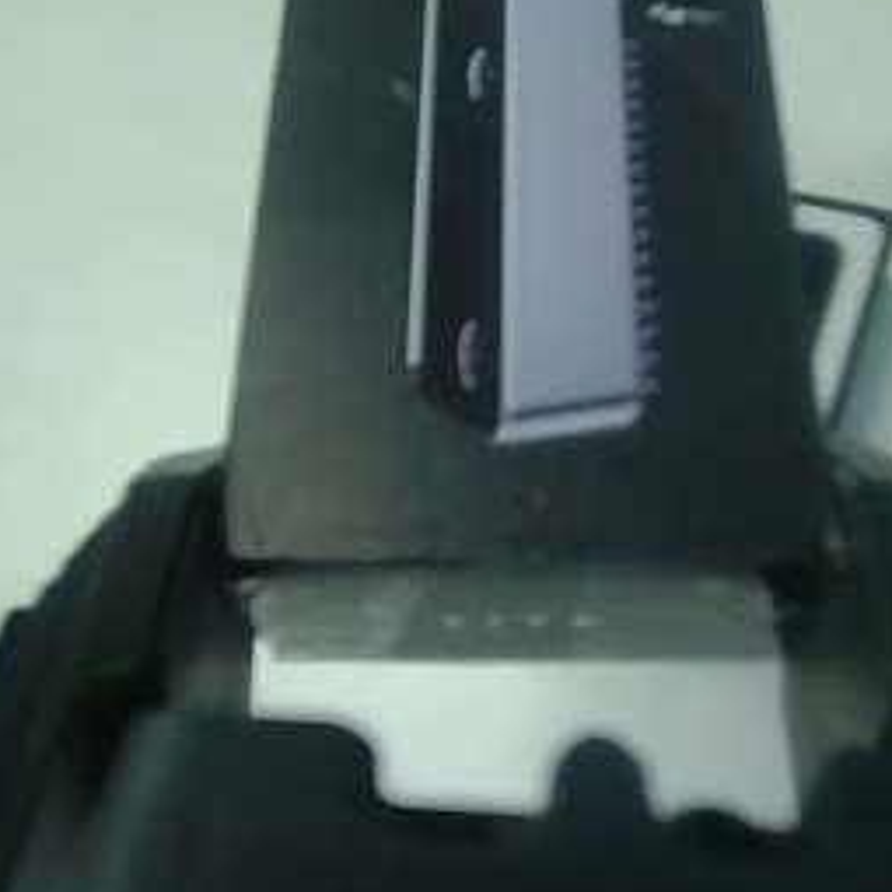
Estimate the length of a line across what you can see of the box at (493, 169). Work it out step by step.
Actual size ≈ 5.3 cm
Edges: (267, 169), (781, 169)
Size in pixels = 781 − 267 = 514 px
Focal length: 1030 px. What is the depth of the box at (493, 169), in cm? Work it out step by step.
Distance = focal length × actual size / size in pixels = 1030 × 5.3 / 514 = 10.6 cm
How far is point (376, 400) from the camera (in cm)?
9.7
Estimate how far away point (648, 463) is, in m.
0.094
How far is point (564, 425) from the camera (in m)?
0.096
